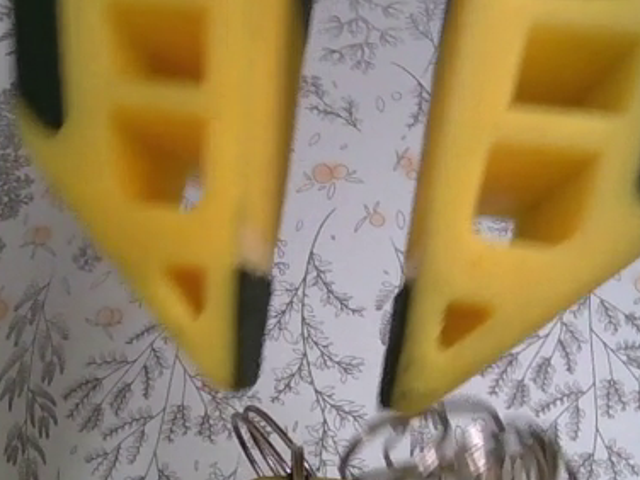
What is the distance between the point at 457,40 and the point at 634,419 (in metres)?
0.286

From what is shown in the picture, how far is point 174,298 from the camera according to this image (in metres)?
0.073

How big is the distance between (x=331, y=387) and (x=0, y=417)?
0.163 m

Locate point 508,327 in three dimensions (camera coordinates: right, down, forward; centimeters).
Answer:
(2.0, 0.9, 7.1)

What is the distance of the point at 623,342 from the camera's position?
320mm

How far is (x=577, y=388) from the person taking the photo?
1.015ft

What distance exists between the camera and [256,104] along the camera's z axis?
7.3 cm

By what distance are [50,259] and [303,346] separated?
0.491 ft

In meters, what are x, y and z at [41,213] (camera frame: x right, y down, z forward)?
(-0.159, -0.015, 0.372)

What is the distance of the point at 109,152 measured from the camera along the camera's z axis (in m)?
0.070

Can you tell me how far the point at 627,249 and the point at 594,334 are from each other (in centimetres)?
27.7

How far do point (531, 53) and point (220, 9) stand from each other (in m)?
0.031

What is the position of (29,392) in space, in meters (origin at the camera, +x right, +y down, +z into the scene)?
(-0.145, 0.076, 0.320)

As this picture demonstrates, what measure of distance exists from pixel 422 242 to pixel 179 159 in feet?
0.113

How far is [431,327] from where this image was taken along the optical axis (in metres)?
0.071

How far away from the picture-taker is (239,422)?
12.13 inches

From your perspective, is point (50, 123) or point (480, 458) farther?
point (480, 458)

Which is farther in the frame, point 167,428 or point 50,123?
point 167,428

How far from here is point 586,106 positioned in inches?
2.90

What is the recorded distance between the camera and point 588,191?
6.8 centimetres

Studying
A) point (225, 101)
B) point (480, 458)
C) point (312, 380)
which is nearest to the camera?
point (225, 101)

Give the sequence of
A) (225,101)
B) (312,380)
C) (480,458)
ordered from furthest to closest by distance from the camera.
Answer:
(312,380) > (480,458) > (225,101)
